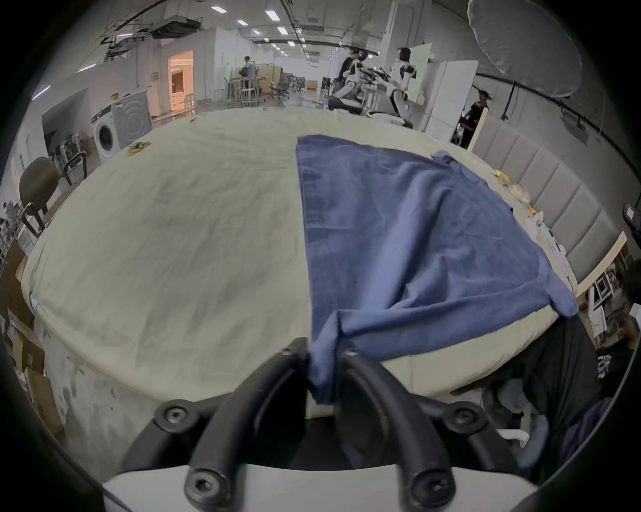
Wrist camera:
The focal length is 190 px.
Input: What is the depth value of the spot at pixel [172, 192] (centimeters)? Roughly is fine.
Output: 21 cm
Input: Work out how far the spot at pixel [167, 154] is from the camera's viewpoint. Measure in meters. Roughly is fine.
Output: 0.30 m
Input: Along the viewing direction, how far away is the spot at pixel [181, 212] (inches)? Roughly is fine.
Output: 7 in
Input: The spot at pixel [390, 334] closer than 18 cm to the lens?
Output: yes
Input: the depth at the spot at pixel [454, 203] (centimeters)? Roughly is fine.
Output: 28 cm
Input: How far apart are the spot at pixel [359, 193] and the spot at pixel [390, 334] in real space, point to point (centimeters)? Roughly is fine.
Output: 19 cm
